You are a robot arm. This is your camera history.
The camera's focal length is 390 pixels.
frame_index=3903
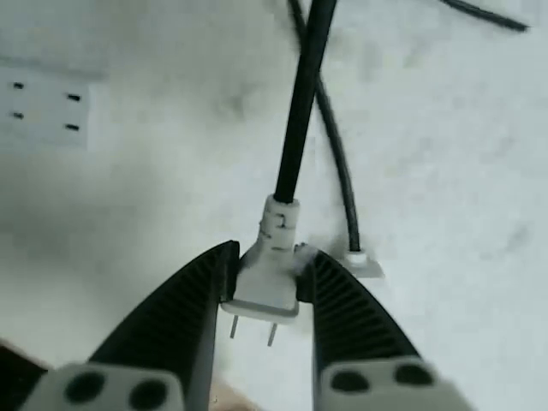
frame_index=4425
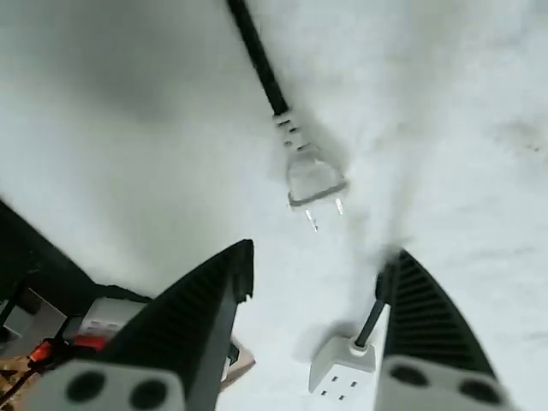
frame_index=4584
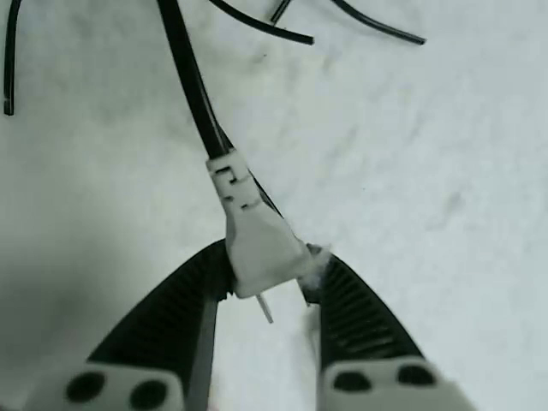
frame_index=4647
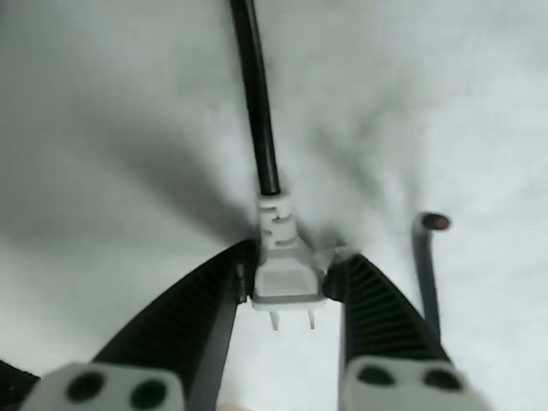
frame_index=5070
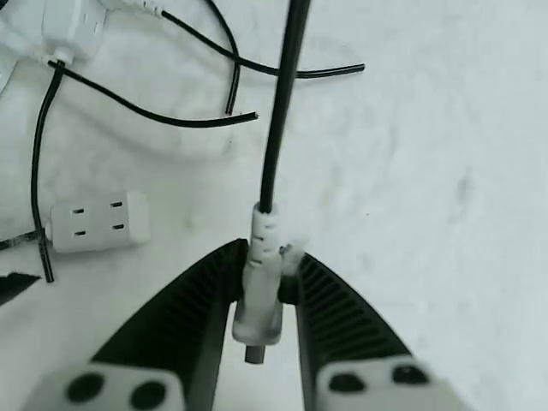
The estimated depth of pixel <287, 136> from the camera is 0.22 metres.
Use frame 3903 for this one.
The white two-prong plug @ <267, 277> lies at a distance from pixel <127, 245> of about 0.10 metres.
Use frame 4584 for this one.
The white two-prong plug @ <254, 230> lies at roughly 0.12 metres from the camera.
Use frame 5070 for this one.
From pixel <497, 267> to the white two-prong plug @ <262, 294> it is 0.14 metres.
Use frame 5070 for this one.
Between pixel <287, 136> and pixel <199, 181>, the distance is 0.06 metres.
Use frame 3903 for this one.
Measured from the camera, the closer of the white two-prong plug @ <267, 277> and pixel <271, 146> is the white two-prong plug @ <267, 277>.
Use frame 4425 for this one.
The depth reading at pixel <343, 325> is 0.23 metres.
